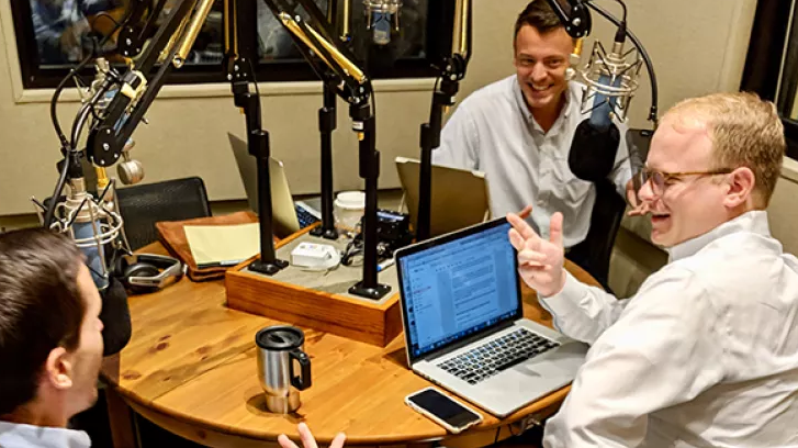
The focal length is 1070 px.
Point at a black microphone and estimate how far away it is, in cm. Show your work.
Position in the image: (604, 110)
Edge pixels: (587, 179), (622, 23)
Size in pixels = √((622 - 587)² + (179 - 23)²) = 160 px
Physical size ≈ 29.7 cm
Depth = focal length × physical size / size in pixels = 1070 × 29.7 / 160 = 198.6 cm
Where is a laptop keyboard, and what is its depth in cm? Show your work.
Position in the image: (496, 355)
Edge pixels: (439, 368), (548, 338)
Size in pixels = √((548 - 439)² + (368 - 338)²) = 113 px
Physical size ≈ 19.6 cm
Depth = focal length × physical size / size in pixels = 1070 × 19.6 / 113 = 185.6 cm
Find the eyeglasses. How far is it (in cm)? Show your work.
Position in the image: (662, 181)
Edge pixels: (628, 189), (735, 168)
Size in pixels = √((735 - 628)² + (189 - 168)²) = 109 px
Physical size ≈ 16.7 cm
Depth = focal length × physical size / size in pixels = 1070 × 16.7 / 109 = 163.9 cm
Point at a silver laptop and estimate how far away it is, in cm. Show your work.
Position in the image: (479, 322)
Edge pixels: (419, 243), (536, 399)
Size in pixels = √((536 - 419)² + (399 - 243)²) = 195 px
Physical size ≈ 33.5 cm
Depth = focal length × physical size / size in pixels = 1070 × 33.5 / 195 = 183.8 cm
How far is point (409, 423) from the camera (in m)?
1.678
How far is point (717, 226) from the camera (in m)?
1.587
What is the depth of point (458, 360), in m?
1.834
